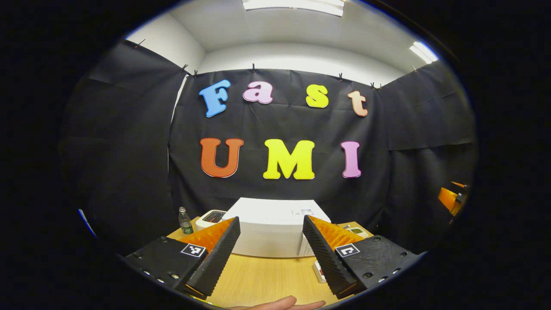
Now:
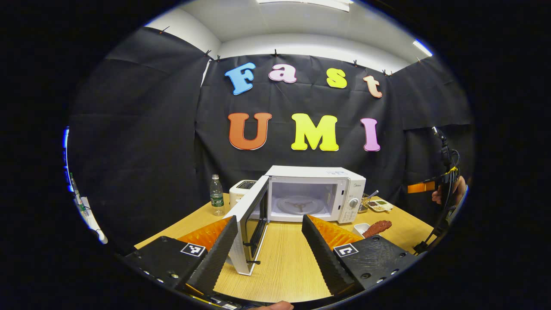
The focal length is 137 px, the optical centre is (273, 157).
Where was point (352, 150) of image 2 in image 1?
[330, 176]
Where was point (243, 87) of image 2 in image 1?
[217, 108]
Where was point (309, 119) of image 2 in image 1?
[283, 145]
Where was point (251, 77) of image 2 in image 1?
[225, 97]
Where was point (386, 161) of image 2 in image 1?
[368, 187]
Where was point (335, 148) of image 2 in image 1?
[311, 176]
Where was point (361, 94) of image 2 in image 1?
[344, 113]
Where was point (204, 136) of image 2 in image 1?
[177, 160]
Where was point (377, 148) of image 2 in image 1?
[357, 174]
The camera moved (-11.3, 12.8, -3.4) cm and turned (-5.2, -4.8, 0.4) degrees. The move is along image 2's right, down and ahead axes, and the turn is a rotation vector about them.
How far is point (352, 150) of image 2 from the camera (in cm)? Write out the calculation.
Match in image 1: (330, 176)
Lens distortion: too large to triangulate
Estimated depth ≈ 85.7 cm
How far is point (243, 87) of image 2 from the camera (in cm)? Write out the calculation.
Match in image 1: (217, 108)
Lens distortion: too large to triangulate
Estimated depth ≈ 90.4 cm
